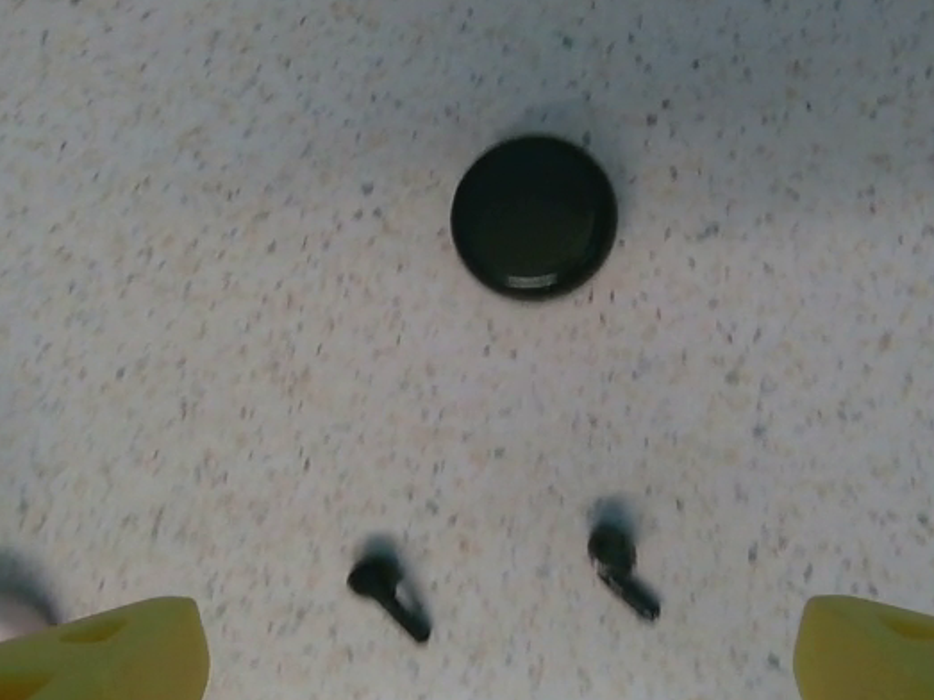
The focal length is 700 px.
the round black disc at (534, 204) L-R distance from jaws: 1.1 cm right
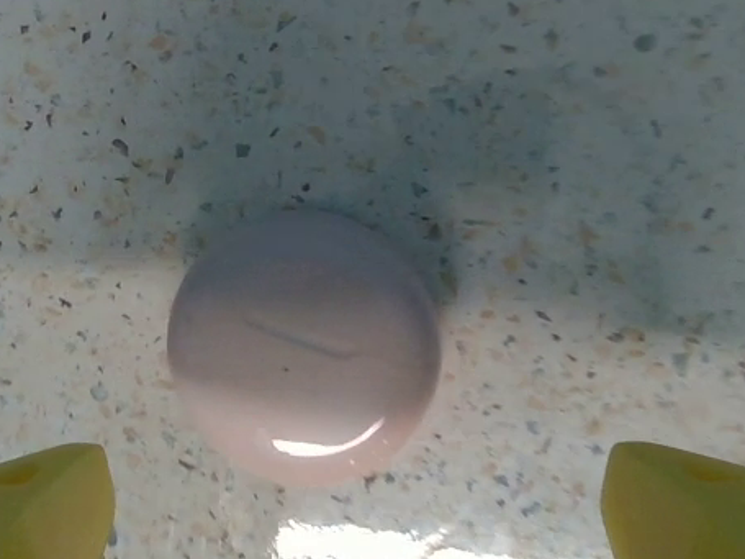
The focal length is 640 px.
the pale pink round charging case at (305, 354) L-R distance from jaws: 0.8 cm left
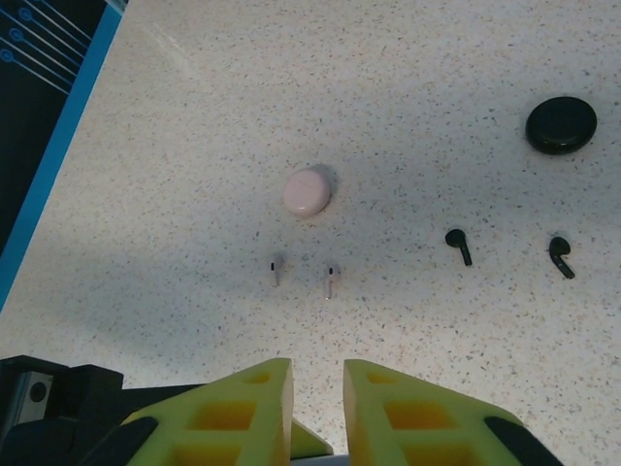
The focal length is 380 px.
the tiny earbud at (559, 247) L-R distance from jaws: 18.4 cm right
